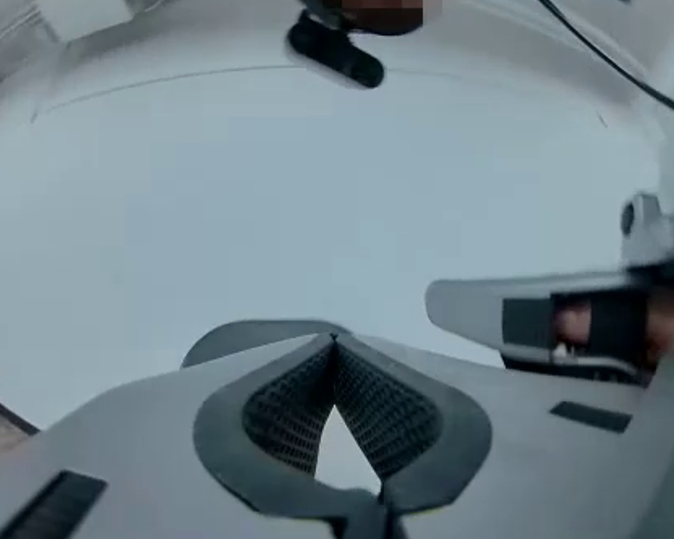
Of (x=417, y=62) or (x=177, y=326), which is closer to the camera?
(x=177, y=326)

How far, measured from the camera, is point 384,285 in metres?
0.938

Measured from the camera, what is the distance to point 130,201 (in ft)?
2.721

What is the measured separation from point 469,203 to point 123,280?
59.70 inches

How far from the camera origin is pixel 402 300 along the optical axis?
941 mm

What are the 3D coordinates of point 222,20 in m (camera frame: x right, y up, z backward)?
(-0.771, 1.583, -0.980)

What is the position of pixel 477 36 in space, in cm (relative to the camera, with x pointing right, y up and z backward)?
(116.0, 178.6, -122.3)

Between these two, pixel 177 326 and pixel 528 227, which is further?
pixel 528 227

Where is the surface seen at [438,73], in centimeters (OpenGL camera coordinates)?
(64.0, 116.7, -112.2)

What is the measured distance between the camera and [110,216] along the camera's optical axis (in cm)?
80.8

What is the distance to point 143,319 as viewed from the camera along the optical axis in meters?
0.793

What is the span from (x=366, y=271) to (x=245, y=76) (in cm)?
115.7

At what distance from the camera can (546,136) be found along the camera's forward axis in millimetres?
1178

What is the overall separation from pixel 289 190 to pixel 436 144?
2.496 ft

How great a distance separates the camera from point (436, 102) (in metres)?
1.088

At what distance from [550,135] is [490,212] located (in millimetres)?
960

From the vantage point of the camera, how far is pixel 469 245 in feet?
3.301

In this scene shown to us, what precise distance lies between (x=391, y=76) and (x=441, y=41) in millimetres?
681

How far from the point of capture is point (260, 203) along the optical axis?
908 millimetres

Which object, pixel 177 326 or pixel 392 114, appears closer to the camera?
pixel 177 326

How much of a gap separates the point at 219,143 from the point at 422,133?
3.199ft
